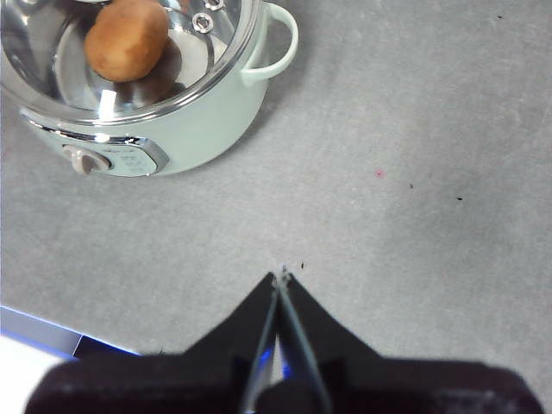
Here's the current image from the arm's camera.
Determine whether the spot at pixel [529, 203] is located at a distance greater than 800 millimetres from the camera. No.
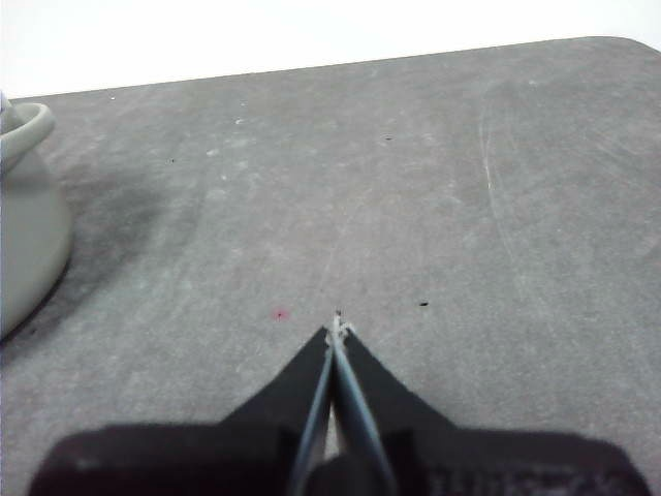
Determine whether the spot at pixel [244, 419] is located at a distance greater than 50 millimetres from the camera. Yes.
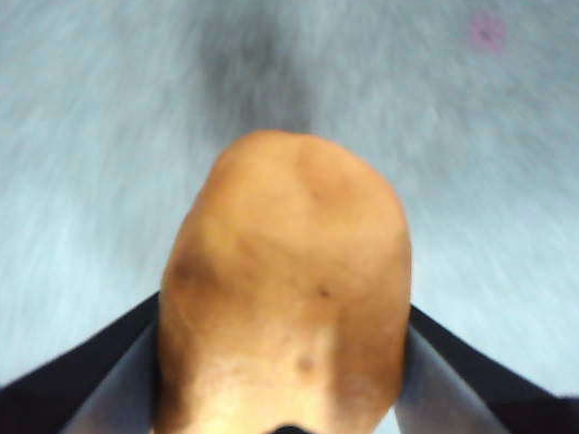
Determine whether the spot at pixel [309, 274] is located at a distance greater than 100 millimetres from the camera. No.
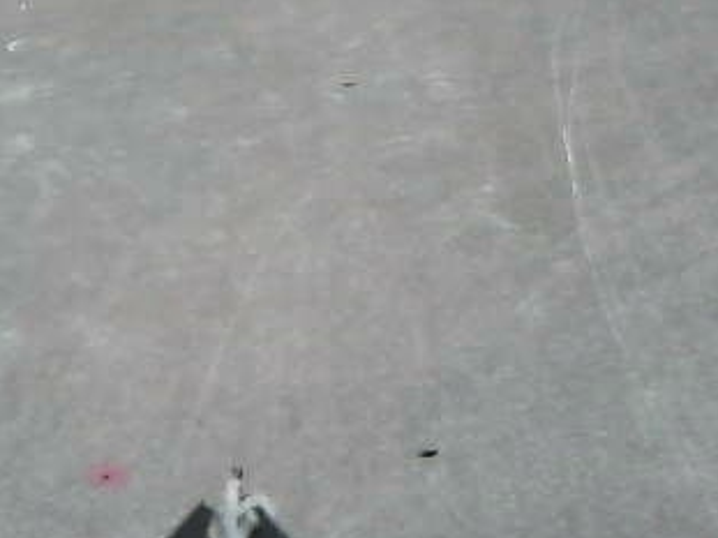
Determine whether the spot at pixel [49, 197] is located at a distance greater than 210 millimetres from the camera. Yes.
